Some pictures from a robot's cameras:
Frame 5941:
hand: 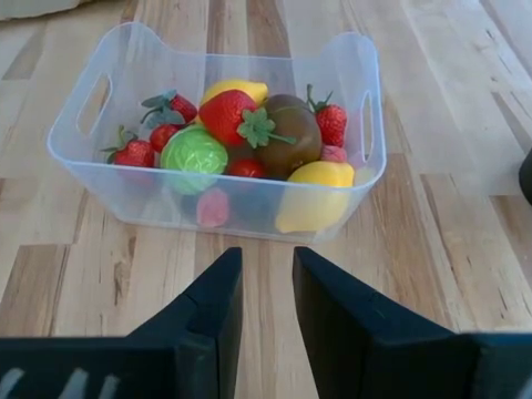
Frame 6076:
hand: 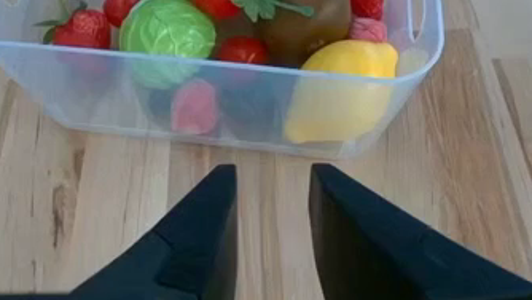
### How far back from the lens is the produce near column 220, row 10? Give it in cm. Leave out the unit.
25.7

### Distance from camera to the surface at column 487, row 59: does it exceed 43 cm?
no

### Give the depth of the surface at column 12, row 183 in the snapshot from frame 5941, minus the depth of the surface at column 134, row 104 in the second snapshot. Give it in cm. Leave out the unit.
4.7

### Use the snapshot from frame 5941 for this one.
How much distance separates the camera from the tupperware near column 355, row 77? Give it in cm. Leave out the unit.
29.2

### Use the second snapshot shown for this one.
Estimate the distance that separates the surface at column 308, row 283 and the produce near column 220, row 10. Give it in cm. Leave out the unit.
13.6

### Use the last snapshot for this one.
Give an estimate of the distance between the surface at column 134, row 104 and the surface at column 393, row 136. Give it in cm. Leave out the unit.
13.1

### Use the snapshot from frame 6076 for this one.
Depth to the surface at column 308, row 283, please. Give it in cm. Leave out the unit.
23.7

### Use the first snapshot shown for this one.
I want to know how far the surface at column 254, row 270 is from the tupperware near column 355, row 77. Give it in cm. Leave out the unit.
17.1

